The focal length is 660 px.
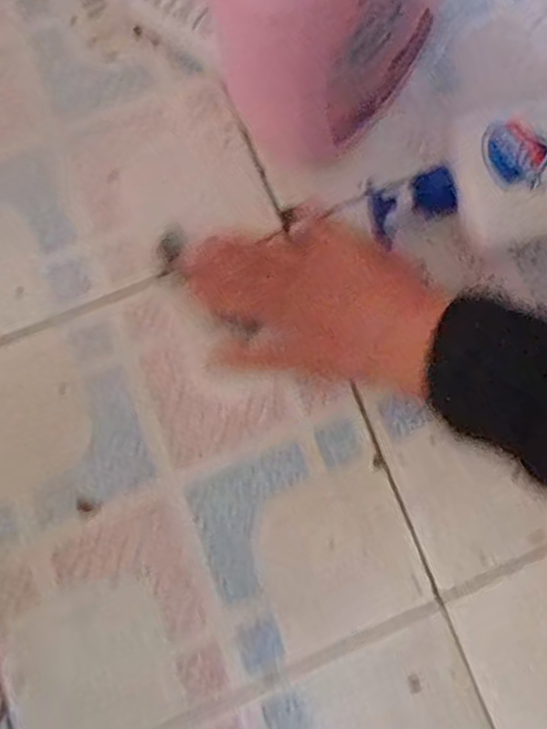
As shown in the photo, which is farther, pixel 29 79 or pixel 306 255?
pixel 29 79

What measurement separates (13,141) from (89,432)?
0.210 m

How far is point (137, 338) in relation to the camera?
43.6cm

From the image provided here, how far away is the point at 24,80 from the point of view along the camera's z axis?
0.475 m

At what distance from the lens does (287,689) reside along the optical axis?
16.16 inches

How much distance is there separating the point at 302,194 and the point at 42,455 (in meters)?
0.230

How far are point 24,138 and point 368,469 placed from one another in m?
0.326

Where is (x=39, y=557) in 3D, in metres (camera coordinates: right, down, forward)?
(-0.136, 0.110, 0.433)

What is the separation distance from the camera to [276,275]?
0.427 m

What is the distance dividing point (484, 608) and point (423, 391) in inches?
5.08

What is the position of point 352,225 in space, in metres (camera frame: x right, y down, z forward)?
(0.052, -0.091, 0.425)

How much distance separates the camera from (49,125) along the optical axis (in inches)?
18.40

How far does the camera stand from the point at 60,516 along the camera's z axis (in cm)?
43.2

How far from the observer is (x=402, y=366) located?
1.365ft

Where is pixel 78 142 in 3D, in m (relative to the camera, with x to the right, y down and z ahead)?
(-0.135, -0.155, 0.461)

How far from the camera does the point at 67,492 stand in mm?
434

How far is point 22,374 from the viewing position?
440 millimetres

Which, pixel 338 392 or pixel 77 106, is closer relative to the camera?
pixel 338 392

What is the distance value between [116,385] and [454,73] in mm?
307

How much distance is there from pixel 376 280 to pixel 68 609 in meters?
0.268
